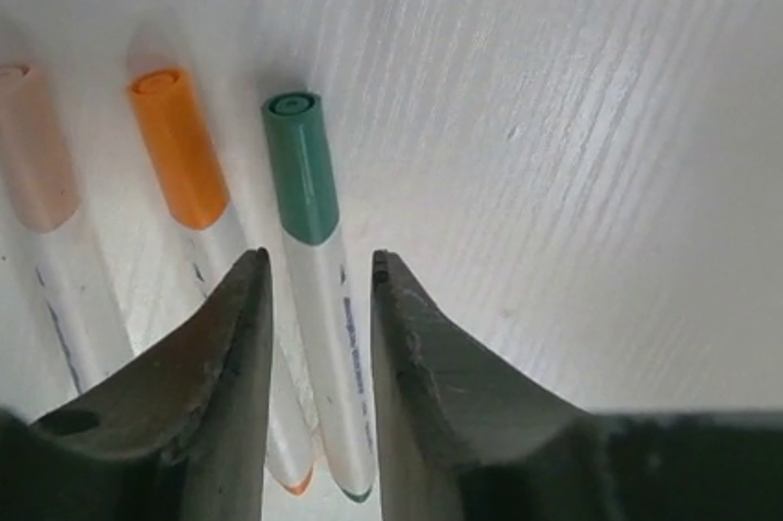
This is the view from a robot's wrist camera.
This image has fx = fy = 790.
What's the horizontal offset of the green cap from the tool tip in this view?
Answer:
Something like 6 mm left.
